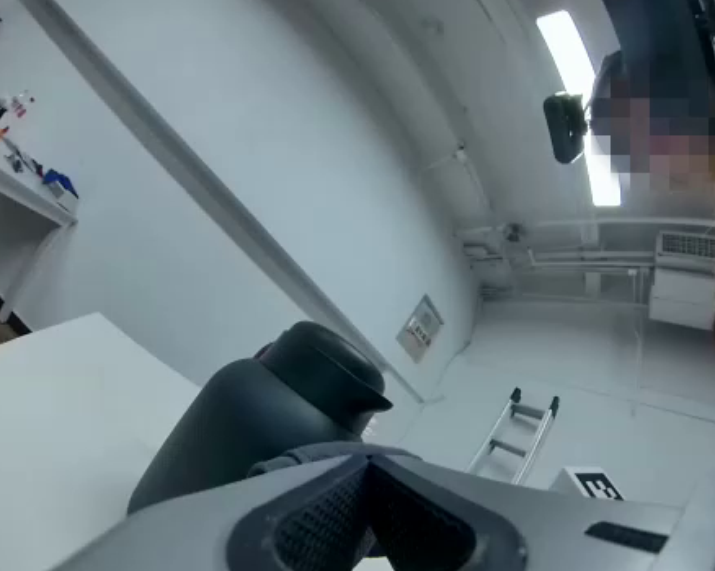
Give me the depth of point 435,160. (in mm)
2366 millimetres
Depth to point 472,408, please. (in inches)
83.5 inches
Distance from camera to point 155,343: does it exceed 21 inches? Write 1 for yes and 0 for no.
1
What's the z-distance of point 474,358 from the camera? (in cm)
258.4 centimetres
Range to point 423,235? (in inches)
96.5 inches
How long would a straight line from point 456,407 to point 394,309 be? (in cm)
125.0 centimetres
